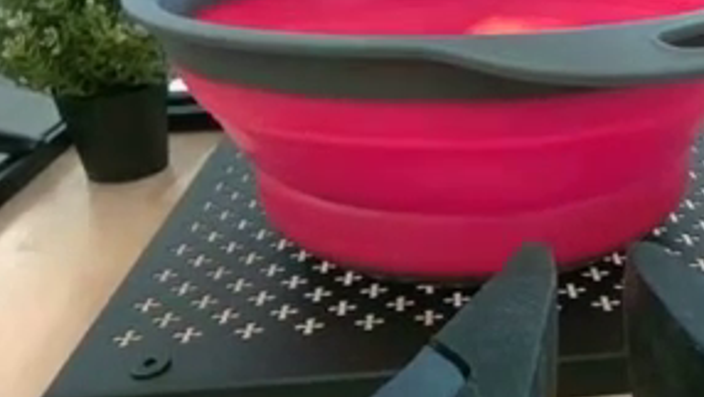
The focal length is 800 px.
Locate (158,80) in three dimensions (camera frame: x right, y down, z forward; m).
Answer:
(-0.148, -0.095, 0.665)

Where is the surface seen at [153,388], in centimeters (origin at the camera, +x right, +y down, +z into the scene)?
(-4.7, 4.6, 21.3)

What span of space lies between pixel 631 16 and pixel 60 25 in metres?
0.454

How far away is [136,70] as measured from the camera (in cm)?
64.4

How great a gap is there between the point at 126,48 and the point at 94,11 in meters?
0.034

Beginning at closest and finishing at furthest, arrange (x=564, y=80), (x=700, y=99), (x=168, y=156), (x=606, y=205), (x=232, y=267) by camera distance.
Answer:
(x=564, y=80) → (x=700, y=99) → (x=606, y=205) → (x=232, y=267) → (x=168, y=156)

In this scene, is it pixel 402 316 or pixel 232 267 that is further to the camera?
pixel 232 267

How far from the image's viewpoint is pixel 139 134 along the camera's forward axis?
70.3 cm

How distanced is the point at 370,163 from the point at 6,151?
25.27 inches

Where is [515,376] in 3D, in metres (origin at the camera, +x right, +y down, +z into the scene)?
(0.014, 0.015, 0.068)

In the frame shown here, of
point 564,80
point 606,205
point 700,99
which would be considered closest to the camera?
point 564,80

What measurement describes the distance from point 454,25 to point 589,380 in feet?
0.593

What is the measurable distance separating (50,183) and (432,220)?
23.54 inches

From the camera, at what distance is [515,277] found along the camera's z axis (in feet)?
0.303

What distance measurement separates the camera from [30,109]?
4.200 meters

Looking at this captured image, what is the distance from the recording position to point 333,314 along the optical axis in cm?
23.2

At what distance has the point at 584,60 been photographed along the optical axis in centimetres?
14.5

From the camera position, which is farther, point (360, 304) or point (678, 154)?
point (360, 304)

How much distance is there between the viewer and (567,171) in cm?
18.9

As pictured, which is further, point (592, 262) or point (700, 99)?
point (592, 262)

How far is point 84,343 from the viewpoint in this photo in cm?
23.5

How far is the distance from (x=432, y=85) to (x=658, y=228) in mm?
121

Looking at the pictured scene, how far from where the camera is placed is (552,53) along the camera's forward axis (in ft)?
0.490
